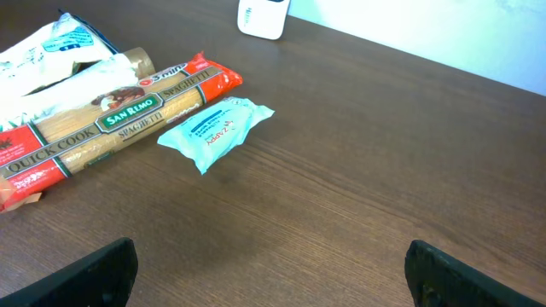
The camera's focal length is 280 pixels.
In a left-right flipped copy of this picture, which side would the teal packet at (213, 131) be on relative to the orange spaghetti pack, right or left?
left
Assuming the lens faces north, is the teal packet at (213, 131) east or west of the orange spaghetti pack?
east
